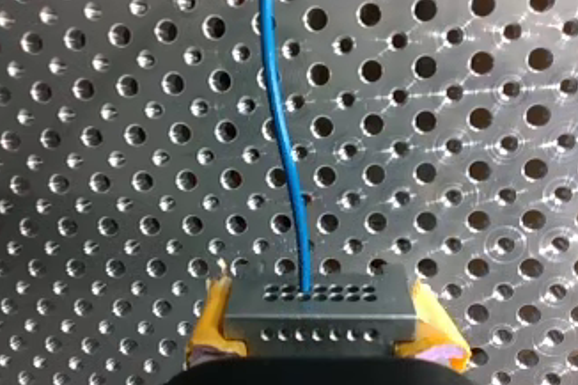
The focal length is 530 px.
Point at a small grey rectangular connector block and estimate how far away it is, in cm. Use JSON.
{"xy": [348, 320], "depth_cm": 11.4}
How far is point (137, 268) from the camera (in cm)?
24.5
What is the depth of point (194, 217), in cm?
23.6
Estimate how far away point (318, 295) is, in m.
0.122
